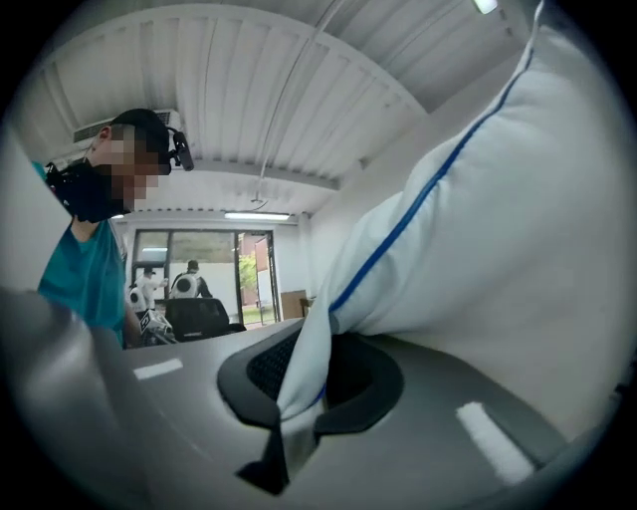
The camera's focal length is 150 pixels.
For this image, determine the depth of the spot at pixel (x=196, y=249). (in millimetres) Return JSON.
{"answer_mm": 2852}
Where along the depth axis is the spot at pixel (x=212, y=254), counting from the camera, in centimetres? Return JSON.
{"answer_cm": 301}
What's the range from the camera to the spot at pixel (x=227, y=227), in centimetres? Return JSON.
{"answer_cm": 316}
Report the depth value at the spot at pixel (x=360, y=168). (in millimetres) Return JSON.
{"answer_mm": 2071}
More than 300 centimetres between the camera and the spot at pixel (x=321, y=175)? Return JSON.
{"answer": false}
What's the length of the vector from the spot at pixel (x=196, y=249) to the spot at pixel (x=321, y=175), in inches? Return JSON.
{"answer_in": 122}
